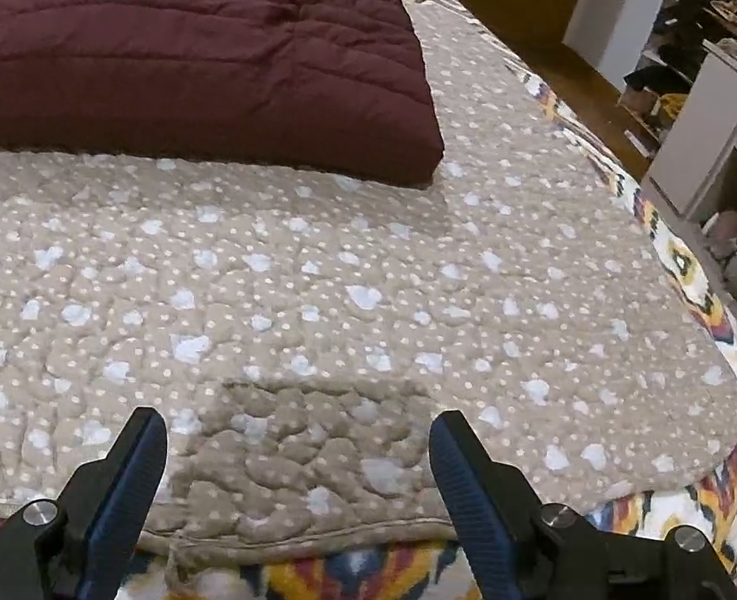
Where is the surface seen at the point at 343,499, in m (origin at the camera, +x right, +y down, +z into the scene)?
(-0.008, 0.079, 0.182)

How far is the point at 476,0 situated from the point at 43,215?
9.762 feet

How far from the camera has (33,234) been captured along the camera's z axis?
22.4 cm

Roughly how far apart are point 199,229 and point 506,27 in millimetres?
3076

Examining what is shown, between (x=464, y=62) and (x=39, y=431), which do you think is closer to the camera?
(x=39, y=431)

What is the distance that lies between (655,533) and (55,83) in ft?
1.43

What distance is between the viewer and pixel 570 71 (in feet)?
8.33

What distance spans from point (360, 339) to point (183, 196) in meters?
0.14

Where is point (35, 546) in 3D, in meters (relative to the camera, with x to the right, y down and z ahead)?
(-0.053, 0.042, 0.059)

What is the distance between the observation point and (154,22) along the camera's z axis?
0.831 feet

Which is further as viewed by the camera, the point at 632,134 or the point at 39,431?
the point at 632,134

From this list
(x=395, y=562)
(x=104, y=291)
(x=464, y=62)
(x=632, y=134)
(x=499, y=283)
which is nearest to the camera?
(x=395, y=562)

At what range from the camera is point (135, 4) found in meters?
0.25

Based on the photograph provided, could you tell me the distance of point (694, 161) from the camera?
1.38m

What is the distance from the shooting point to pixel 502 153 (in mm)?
400

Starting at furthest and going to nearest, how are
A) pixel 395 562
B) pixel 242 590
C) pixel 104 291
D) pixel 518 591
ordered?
1. pixel 104 291
2. pixel 395 562
3. pixel 242 590
4. pixel 518 591

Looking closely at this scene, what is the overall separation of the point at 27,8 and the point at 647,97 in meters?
2.42

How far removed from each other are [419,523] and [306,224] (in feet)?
0.57

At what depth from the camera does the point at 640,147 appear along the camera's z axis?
6.545 feet

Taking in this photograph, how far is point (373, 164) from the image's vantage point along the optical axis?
0.31 meters

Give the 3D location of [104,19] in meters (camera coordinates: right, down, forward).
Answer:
(-0.164, -0.183, 0.242)

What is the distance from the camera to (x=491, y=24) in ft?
8.58

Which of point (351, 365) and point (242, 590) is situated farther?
point (351, 365)
